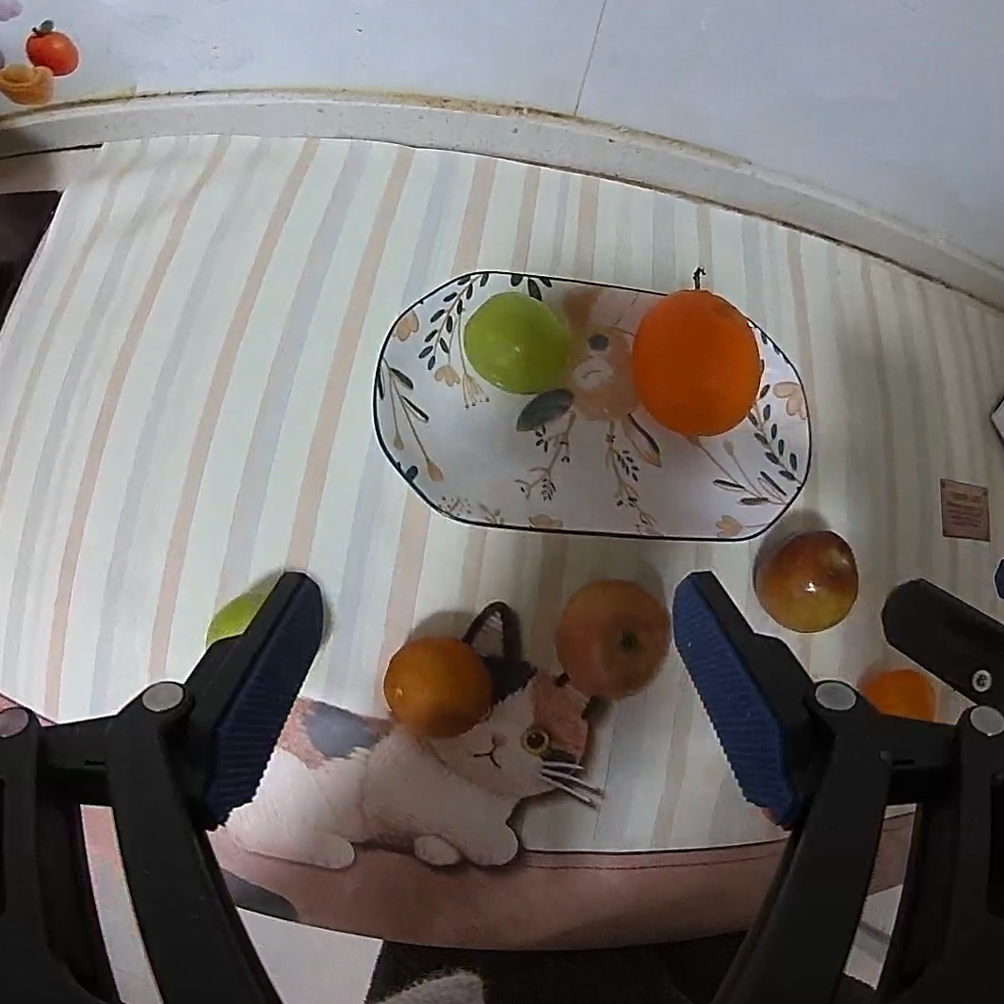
- If you numbered the green apple at x=515, y=343 and the red apple at x=807, y=581 from left to right, which would get number 1: the green apple at x=515, y=343 or the red apple at x=807, y=581?
- the green apple
- If air were blown at the red apple at x=807, y=581 from the outside inward toward the photo's middle, which way would the red apple at x=807, y=581 be pushed, right or left?
- left
- Would pulling the big orange at x=696, y=362 to the left bring it closer to the centre of the photo?
- yes
- Is the big orange at x=696, y=362 closer to the right or left edge of the photo?
- right
- To turn away from the flowered oval plate at x=727, y=501, should the wrist camera pan left or right?
- left
